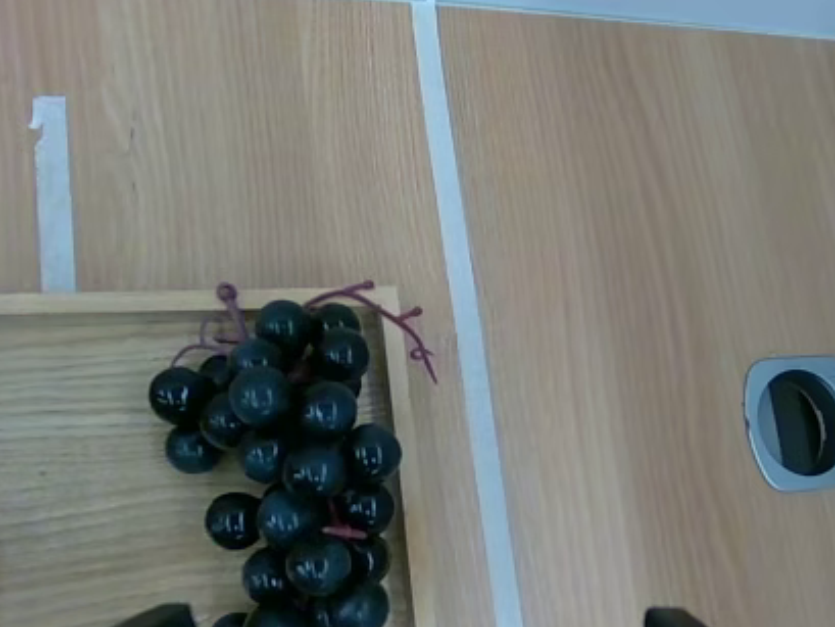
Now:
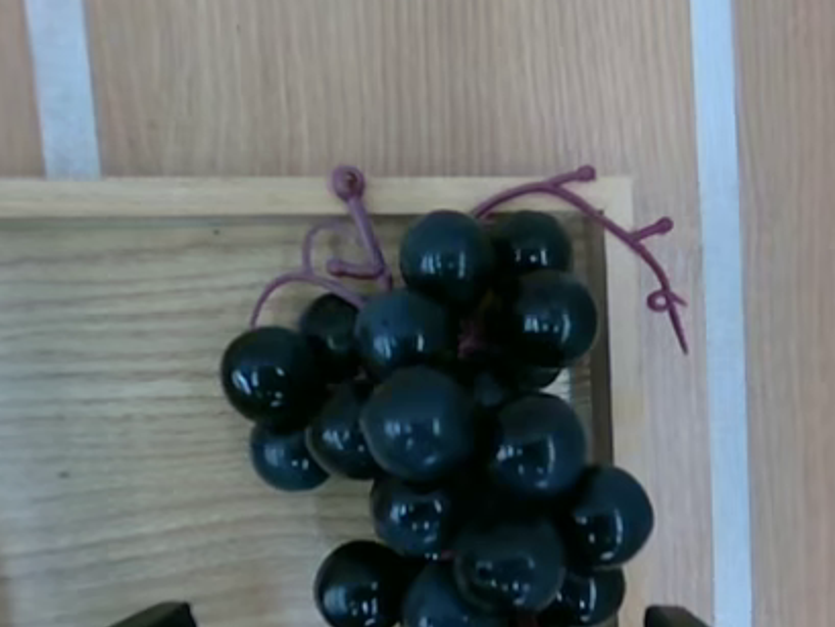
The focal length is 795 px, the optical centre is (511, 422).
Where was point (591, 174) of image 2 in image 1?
[371, 285]
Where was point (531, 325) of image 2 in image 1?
[331, 357]
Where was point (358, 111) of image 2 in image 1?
[236, 260]
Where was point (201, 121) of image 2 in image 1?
[139, 268]
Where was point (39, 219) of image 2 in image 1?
[43, 316]
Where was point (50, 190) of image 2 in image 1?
[46, 299]
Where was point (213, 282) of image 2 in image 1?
[145, 355]
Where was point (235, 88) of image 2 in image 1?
[161, 250]
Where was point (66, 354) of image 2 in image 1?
[50, 399]
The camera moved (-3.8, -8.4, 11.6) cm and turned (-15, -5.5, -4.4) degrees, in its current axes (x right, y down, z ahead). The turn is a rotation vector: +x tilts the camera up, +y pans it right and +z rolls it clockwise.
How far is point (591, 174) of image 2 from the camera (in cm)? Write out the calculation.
Same point in image 1: (371, 285)
Lens distortion: small
Without the rotation = (371, 285) rotated by (15, 5.5, 4.4) degrees = (460, 50)
Parallax in x = 460 − 591 = -131 px
Pixels from centre = 460 − 511 = -51 px
Depth = (focal length × move right − pixels from centre × move ahead) ÷ parallax = (795 × (-3.8) − (-51) × 11.6) ÷ (-131) = (-3021 − (-591.6)) ÷ (-131) = -2429.4 ÷ (-131) = 18.5 cm
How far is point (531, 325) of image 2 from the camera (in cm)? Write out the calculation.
Same point in image 1: (331, 357)
Lens distortion: small
Without the rotation = (331, 357) rotated by (15, 5.5, 4.4) degrees = (416, 129)
Parallax in y = 129 − 325 = -196 px
Pixels from centre = 129 − 422 = -293 px
Depth = (focal length × move down − pixels from centre × move ahead) ÷ parallax = (795 × (-8.4) − (-293) × 11.6) ÷ (-196) = (-6678 − (-3398.8)) ÷ (-196) = -3279.2 ÷ (-196) = 16.7 cm
